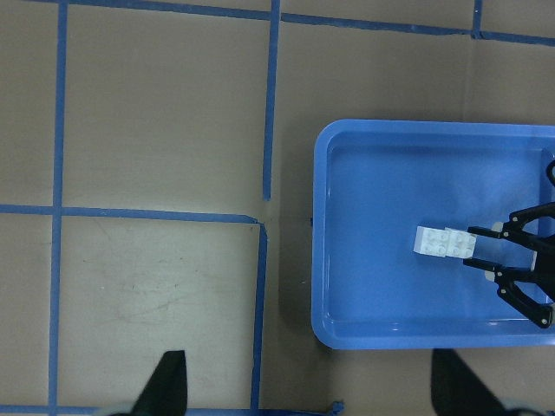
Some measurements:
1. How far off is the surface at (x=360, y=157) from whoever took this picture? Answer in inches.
It's 19.2 in away.
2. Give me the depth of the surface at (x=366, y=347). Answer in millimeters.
About 472 mm from the camera.
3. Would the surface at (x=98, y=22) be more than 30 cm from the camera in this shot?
yes
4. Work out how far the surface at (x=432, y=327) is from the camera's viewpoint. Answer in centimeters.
The depth is 49.5 cm.
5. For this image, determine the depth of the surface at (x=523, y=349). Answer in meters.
Around 0.518 m.
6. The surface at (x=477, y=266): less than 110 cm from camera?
yes
